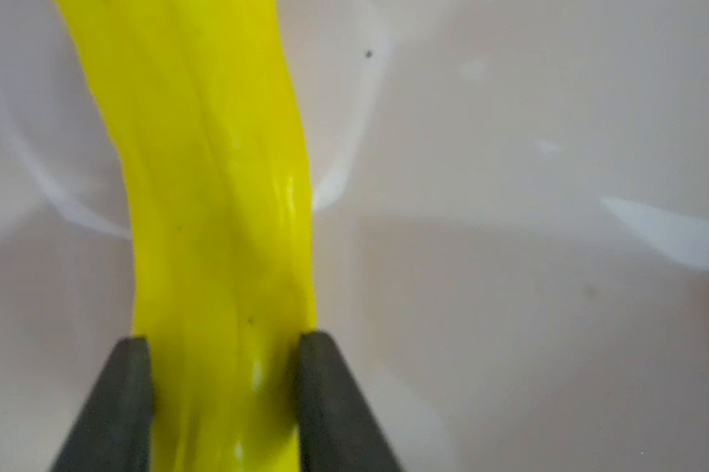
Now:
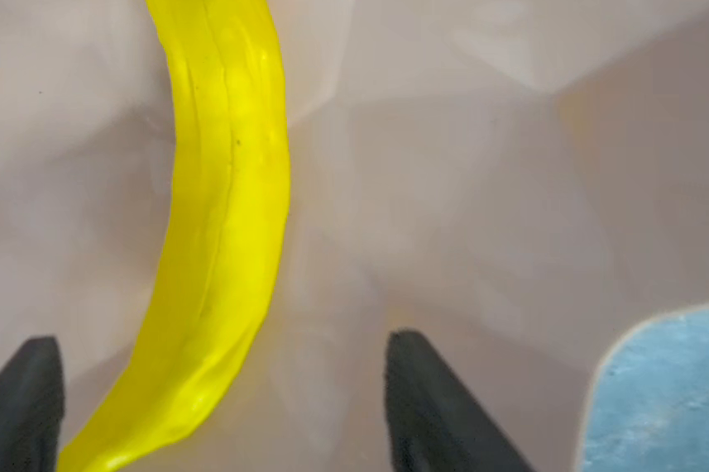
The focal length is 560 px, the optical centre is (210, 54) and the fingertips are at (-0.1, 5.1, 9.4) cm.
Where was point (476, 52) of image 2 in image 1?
[580, 182]
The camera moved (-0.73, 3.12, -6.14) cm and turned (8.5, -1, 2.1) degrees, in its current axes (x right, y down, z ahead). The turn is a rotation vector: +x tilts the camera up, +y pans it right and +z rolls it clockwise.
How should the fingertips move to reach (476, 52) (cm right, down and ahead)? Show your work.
Same point in image 1: (580, 182)
Lens distortion: small
With the camera's turn undone = (580, 182) rotated by (-8.5, 1, -2.1) degrees = (618, 260)
Parallax in y = 260 − 52 = 208 px
Pixels from centre = 260 − 54 = 206 px
Depth = (focal length × move down − pixels from centre × move ahead) / parallax = (560 × 3.12 − 206 × (-6.14)) / 208 = (1747.2 − (-1264.84)) / 208 = 3012.04 / 208 = 14.5 cm
Right of the camera = (x − centre x) × depth / focal length = (476 − 210) × 14.5 / 560 = 6.9 cm
Down from the camera = (y − centre y) × depth / focal length = (52 − 54) × 14.5 / 560 = -0.1 cm
From the fingertips = (right, down, depth) − fingertips = (6.9, -0.1, 14.5) − (-0.1, 5.1, 9.4) = (7.0, -5.2, 5.1) cm
Between the fingers? no
